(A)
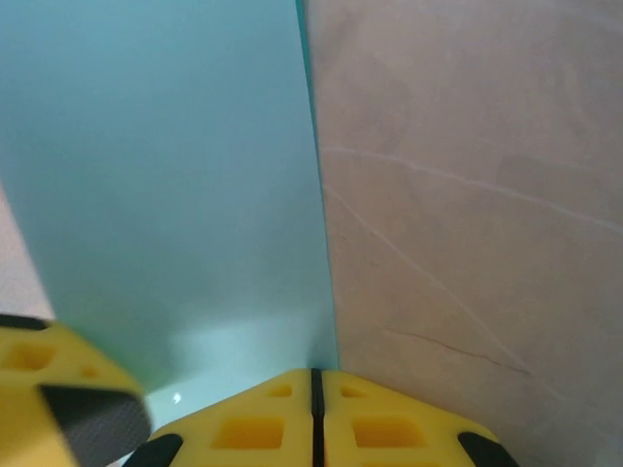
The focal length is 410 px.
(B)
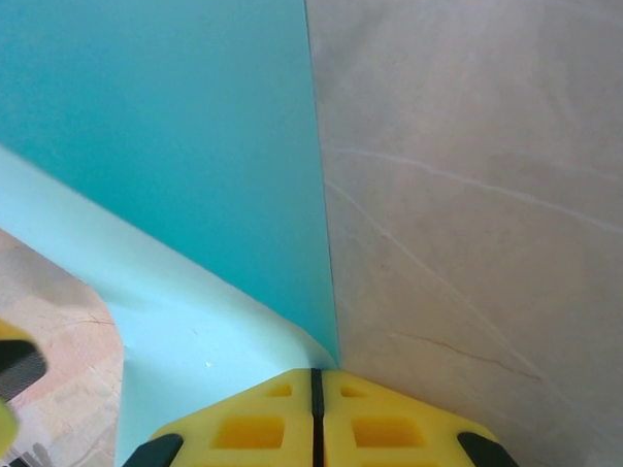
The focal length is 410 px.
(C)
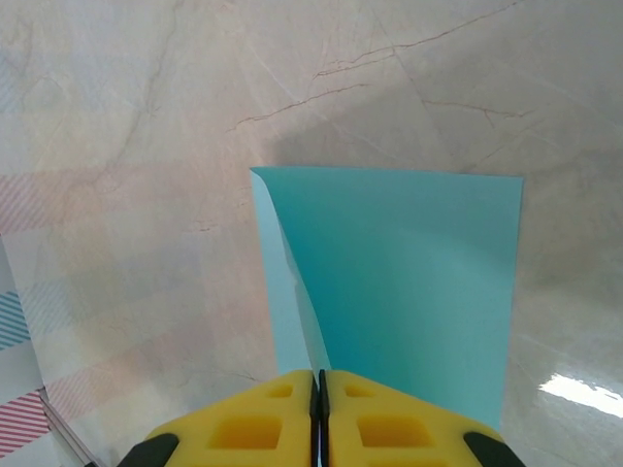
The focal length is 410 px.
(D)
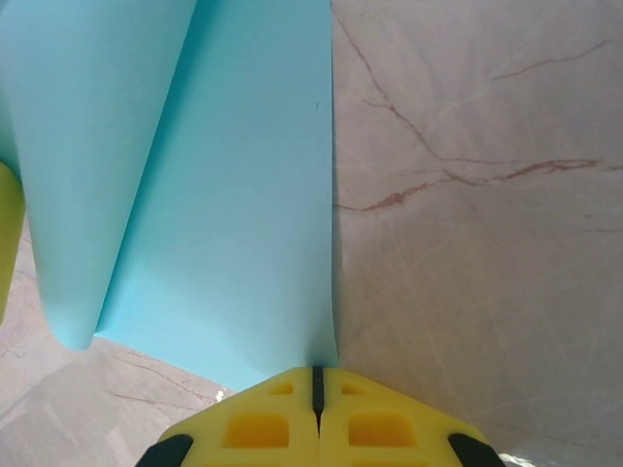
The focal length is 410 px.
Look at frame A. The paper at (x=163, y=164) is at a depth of 8.7 cm.
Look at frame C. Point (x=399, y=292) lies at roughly 13.3 cm from the camera.
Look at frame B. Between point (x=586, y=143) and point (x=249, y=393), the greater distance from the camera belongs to point (x=249, y=393).
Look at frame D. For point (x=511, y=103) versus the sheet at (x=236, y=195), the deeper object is the sheet at (x=236, y=195).
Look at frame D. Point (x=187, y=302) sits 10.6 cm from the camera.
